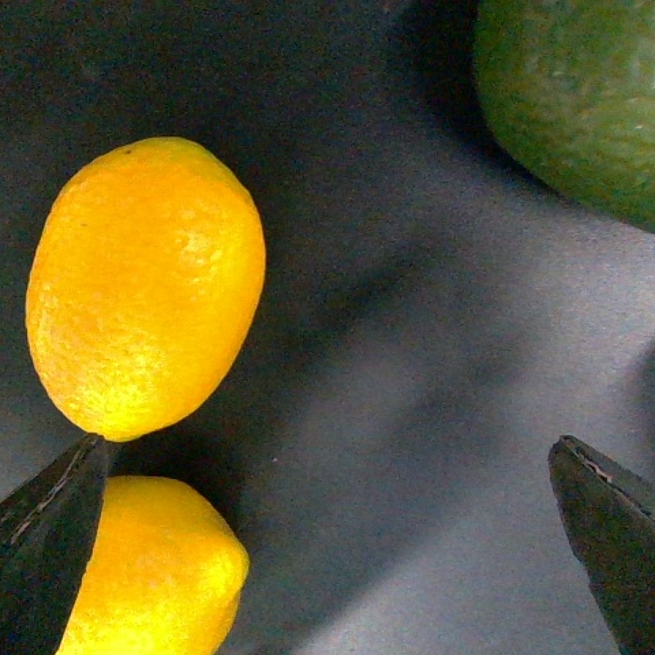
If the green fruit @ (597, 89) is dragged toward the rounder yellow fruit @ (145, 285), which side of the green fruit @ (597, 89) trails, right or left?
Answer:
right
If someone looks at this photo as it is, which side, right or left, should they search for the green fruit @ (597, 89)?
Answer:
right
Suppose the image is mirrored top-to-bottom; is the green fruit @ (597, 89) then positioned lower in it than the rounder yellow fruit @ (145, 285)?
Answer:
yes
